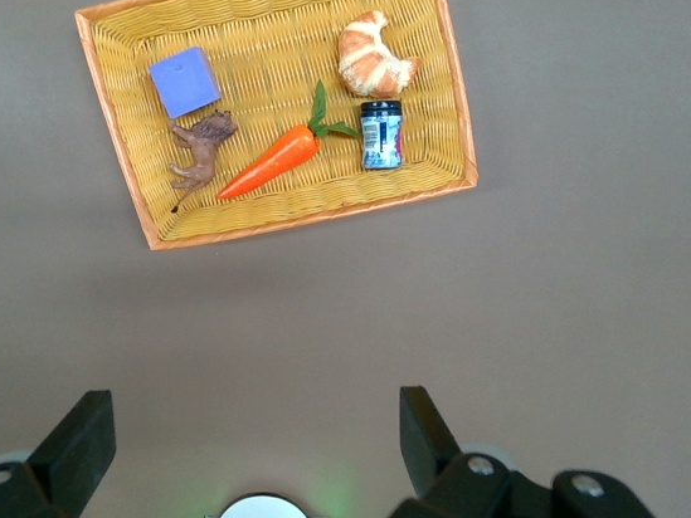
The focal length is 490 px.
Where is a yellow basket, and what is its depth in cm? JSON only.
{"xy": [267, 22], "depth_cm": 57.1}
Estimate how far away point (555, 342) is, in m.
0.632
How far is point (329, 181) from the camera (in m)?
0.599
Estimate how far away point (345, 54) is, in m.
0.553
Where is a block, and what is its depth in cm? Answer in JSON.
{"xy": [185, 83], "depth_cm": 53.6}
